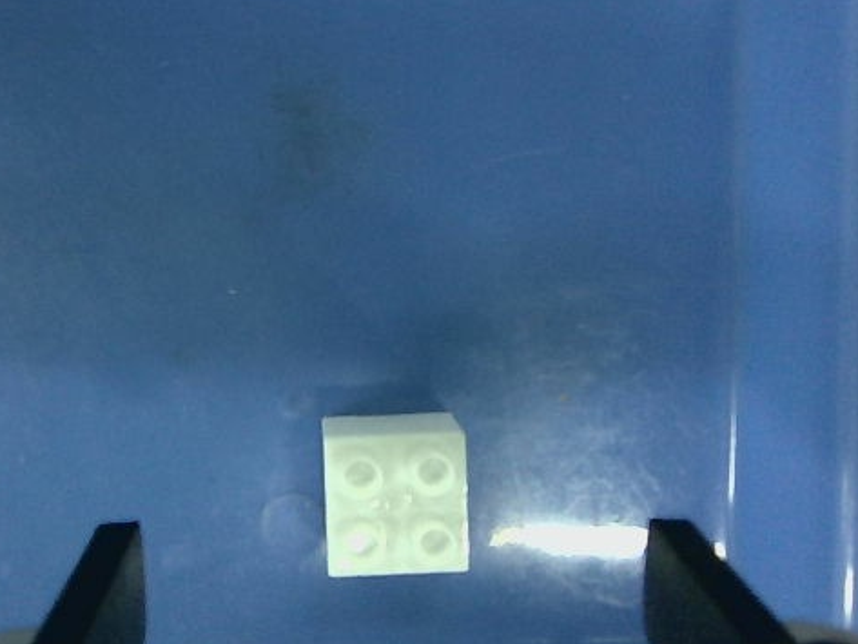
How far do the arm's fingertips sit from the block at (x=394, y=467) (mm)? about 37 millimetres
